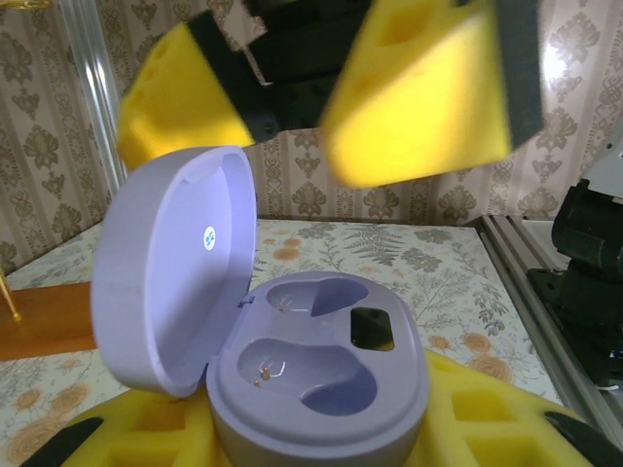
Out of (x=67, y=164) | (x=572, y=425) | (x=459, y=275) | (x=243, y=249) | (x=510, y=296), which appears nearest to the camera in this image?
(x=572, y=425)

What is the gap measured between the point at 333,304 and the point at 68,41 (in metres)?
0.81

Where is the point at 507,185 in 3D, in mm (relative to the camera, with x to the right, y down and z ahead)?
(347, -88, 679)

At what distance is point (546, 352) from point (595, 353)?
1.64 inches

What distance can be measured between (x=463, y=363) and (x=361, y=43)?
362 mm

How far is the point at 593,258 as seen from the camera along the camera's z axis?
14.10 inches

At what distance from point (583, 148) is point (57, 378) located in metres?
0.81

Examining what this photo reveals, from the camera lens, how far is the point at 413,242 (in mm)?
616

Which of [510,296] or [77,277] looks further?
[77,277]

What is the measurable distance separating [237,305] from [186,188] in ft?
0.10

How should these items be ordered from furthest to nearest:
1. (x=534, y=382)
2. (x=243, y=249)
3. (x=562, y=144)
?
1. (x=562, y=144)
2. (x=534, y=382)
3. (x=243, y=249)

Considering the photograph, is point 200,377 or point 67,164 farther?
point 67,164

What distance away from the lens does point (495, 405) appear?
0.218 feet

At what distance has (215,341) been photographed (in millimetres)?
75

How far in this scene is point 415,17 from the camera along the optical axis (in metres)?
0.07

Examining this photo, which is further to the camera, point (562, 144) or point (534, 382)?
point (562, 144)

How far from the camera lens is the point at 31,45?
0.60 metres

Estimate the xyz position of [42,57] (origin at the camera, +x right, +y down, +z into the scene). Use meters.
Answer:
(-0.451, -0.292, 0.621)

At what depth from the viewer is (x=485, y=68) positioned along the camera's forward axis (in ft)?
0.23

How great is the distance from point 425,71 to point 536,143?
2.261 ft

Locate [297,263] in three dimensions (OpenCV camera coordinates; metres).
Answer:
(-0.026, 0.043, 0.567)

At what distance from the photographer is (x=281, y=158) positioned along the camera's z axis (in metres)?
0.73

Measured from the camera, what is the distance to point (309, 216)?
0.77 m
